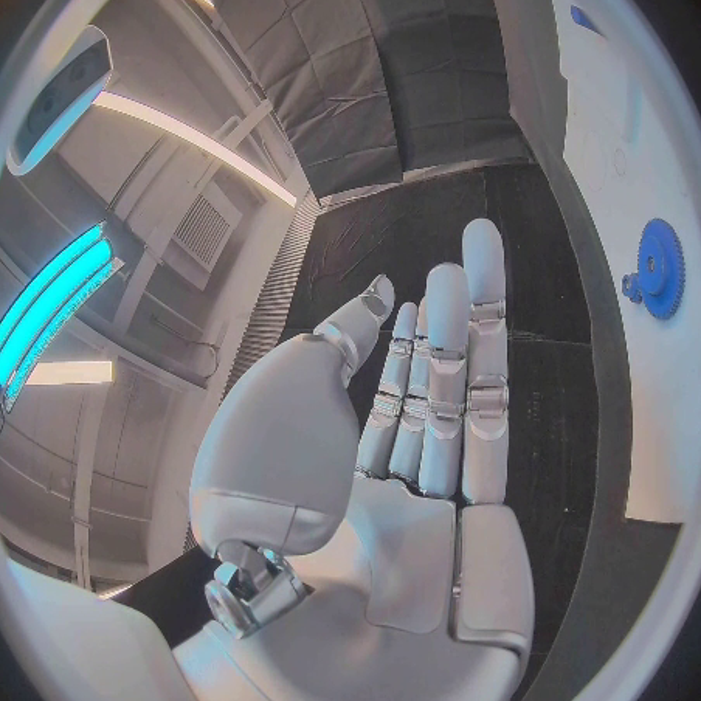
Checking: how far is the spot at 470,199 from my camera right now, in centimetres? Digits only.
83.0
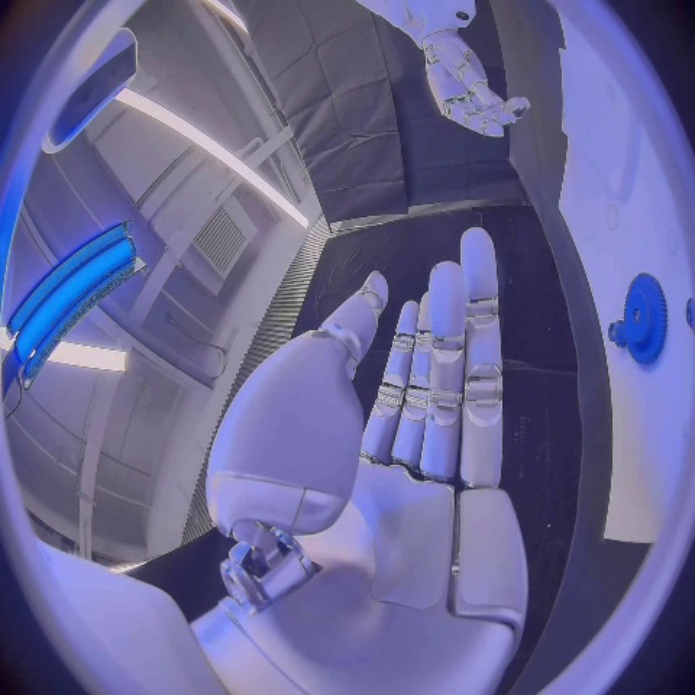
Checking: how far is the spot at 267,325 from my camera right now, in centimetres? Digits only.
139.0
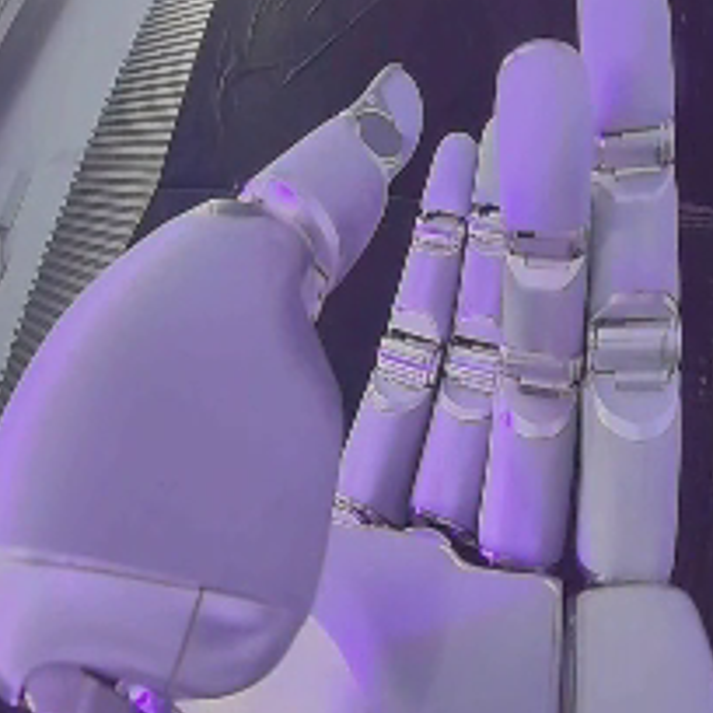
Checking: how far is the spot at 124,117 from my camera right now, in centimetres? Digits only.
124.7
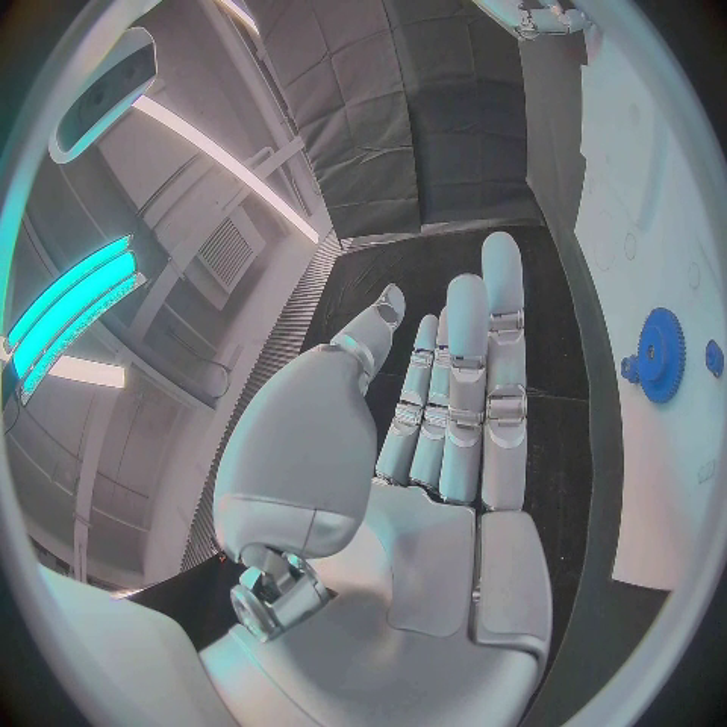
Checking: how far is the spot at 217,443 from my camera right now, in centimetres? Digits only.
115.6
